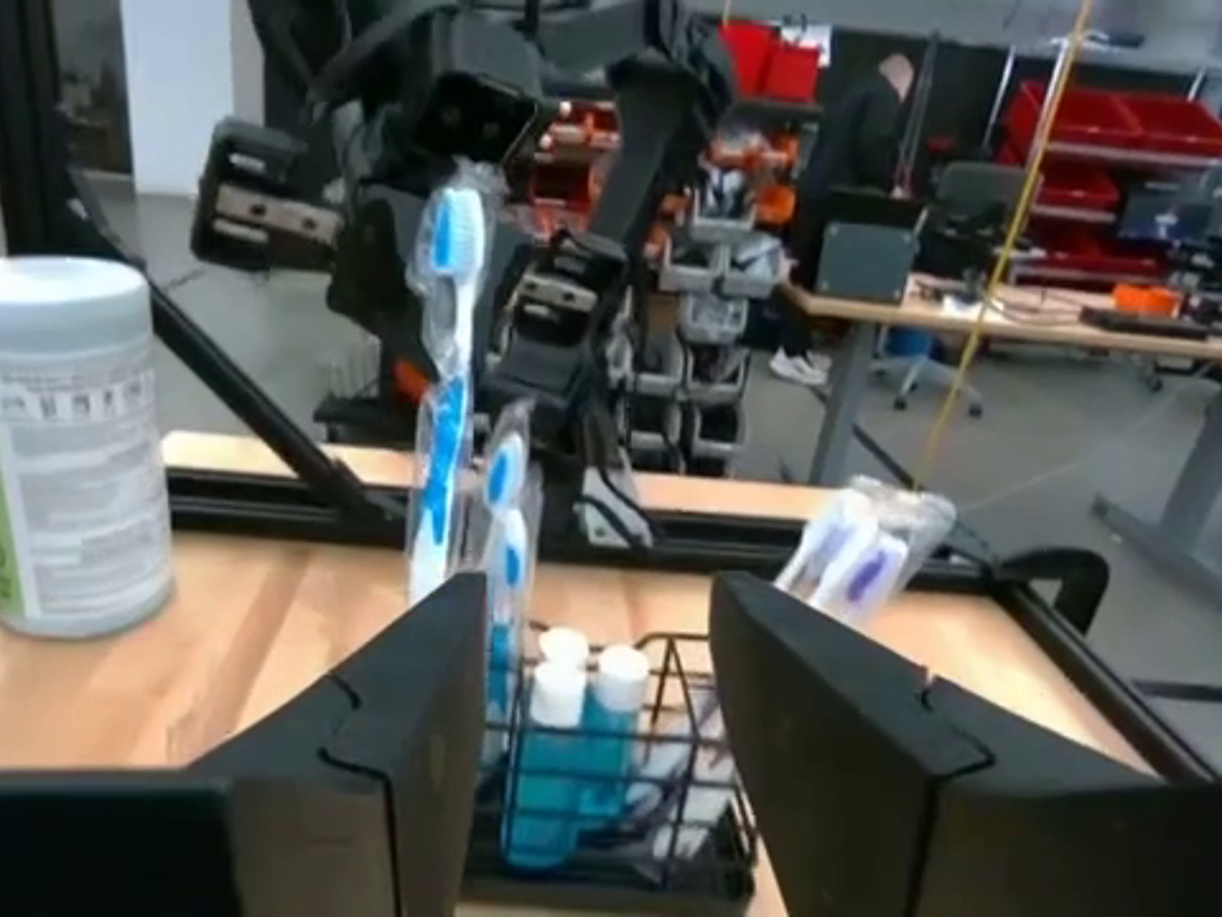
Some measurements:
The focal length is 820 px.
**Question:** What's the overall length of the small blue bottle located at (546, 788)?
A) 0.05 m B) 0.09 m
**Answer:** B

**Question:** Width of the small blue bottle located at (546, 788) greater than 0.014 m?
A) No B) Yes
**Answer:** B

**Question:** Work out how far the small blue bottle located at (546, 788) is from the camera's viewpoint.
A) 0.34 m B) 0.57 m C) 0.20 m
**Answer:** A

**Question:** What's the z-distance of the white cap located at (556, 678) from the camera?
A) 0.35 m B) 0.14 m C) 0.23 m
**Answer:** A

